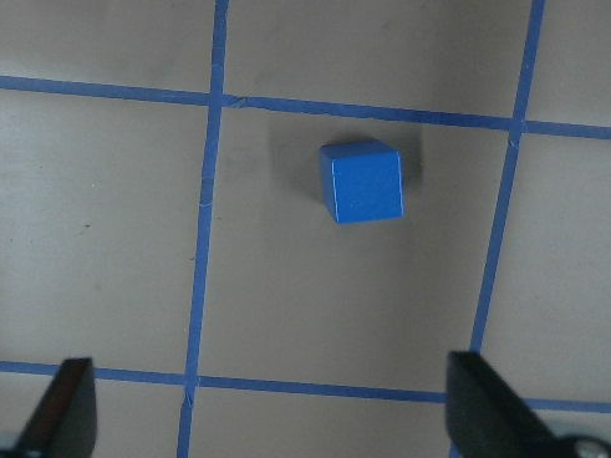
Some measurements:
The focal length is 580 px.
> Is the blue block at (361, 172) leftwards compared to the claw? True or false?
false
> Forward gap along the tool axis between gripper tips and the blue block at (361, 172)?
24.9 centimetres
